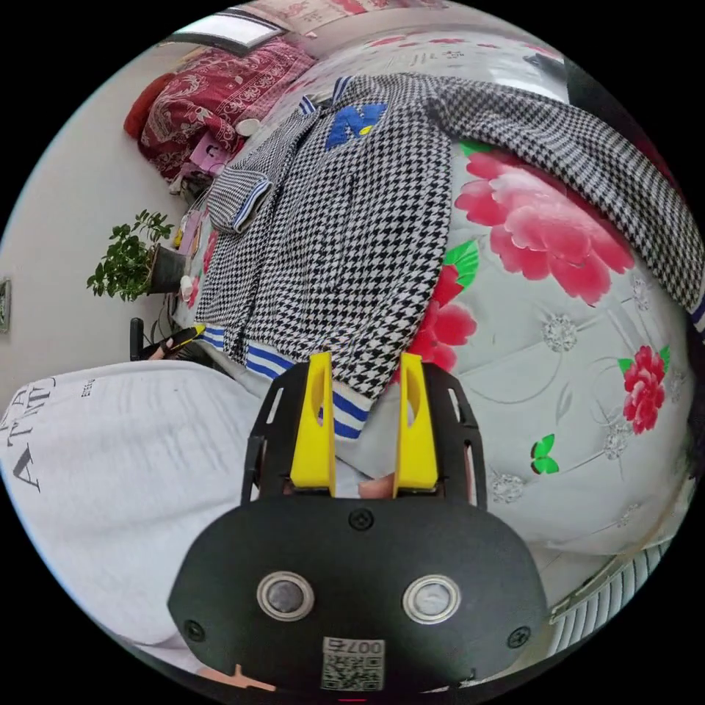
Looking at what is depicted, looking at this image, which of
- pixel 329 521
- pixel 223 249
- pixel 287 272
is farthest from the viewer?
pixel 223 249

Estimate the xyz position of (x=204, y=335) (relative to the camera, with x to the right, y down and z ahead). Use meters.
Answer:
(-0.392, -0.068, 0.457)

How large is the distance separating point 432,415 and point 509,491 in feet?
0.540

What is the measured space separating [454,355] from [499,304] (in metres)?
0.063

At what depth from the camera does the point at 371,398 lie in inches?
7.90

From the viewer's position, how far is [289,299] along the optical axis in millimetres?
279

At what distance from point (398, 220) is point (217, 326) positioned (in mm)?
435

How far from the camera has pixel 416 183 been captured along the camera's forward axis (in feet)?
0.558

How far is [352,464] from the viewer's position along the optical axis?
236 mm

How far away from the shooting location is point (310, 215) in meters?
0.245

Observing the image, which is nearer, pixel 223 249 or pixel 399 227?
pixel 399 227

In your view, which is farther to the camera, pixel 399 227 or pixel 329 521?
pixel 399 227

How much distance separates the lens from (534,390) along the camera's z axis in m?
0.138

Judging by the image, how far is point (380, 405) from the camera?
21.5cm

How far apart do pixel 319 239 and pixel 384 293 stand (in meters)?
0.122

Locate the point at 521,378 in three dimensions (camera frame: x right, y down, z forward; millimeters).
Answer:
(146, 15, 145)

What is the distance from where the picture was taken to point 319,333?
0.247 metres

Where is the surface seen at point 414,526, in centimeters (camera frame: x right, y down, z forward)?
(1.6, 4.2, 4.2)

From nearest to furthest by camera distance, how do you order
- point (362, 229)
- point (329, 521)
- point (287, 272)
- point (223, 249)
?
point (329, 521) → point (362, 229) → point (287, 272) → point (223, 249)

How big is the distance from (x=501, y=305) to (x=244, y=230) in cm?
48.8

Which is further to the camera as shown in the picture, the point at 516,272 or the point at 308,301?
the point at 308,301

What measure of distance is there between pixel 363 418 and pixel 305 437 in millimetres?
132

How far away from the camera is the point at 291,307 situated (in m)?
0.273
